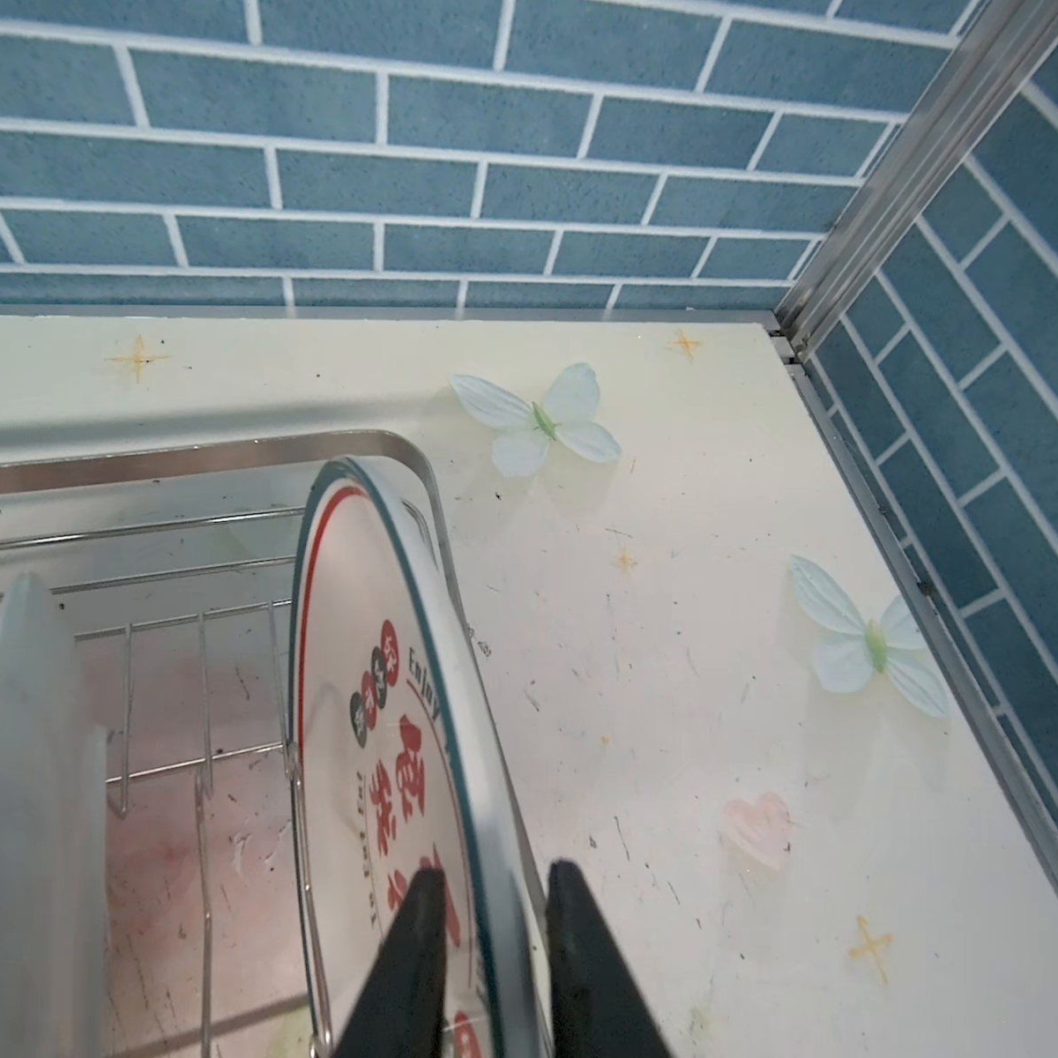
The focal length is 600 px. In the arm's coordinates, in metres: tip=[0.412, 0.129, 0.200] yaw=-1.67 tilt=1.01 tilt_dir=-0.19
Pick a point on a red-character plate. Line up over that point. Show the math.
Red-character plate: pixel (389, 697)
Going straight down, the gripper lands at: (482, 895)
Offset right in the image: about -0.017 m
Offset up in the image: about 0.044 m
Image right, in the arm's axes = (cos(yaw), sin(yaw)) = (cos(-1.67), sin(-1.67)) = (-0.099, -0.995)
Image up, in the arm's axes = (-sin(yaw), cos(yaw)) = (0.995, -0.099)
Move = offset right * image right + offset up * image up = -0.017 * (-0.099, -0.995) + 0.044 * (0.995, -0.099) = (0.045, 0.013) m
New position = tip + move = (0.412, 0.129) + (0.045, 0.013) = (0.457, 0.142) m
Distance to move = sqrt(0.045^2 + 0.013^2) = 0.047 m
Lined up already (within 0.02 m)? 0.047 >= 0.02, so no
